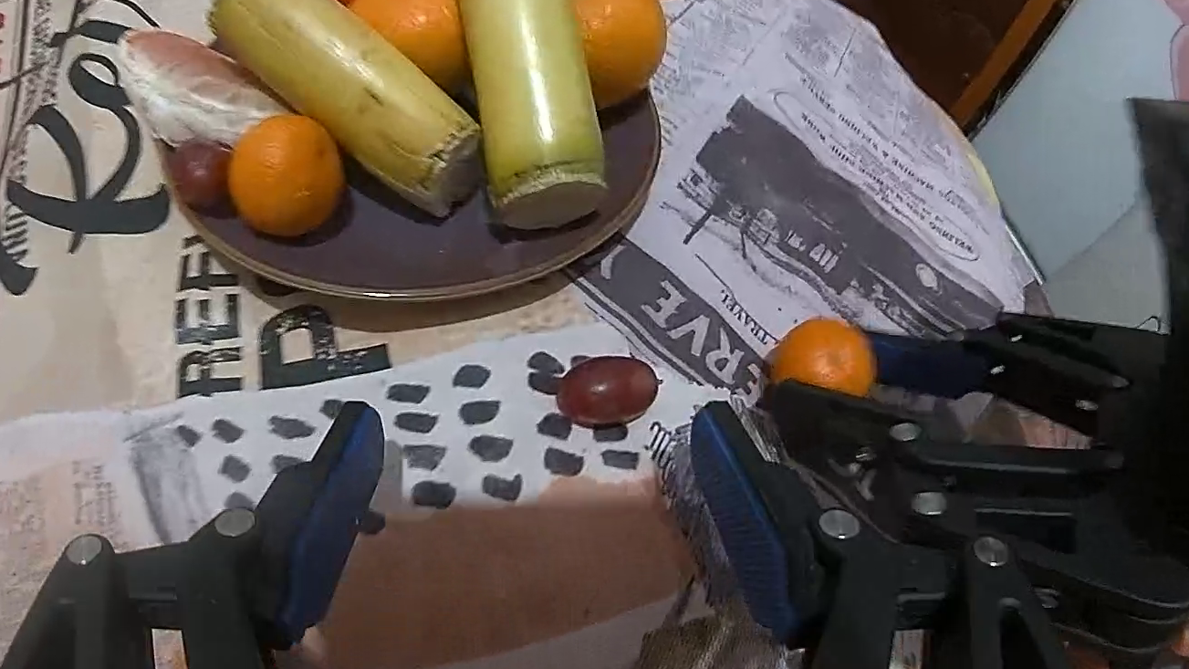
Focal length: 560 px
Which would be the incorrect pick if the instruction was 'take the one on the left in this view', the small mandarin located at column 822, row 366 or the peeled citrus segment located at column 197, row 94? The small mandarin.
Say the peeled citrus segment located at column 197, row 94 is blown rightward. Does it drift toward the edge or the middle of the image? The middle.
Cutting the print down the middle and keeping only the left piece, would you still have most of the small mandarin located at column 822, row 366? No.
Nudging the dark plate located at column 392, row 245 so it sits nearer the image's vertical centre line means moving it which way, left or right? Right.
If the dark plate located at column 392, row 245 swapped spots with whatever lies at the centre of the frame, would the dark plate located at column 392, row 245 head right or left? Right.
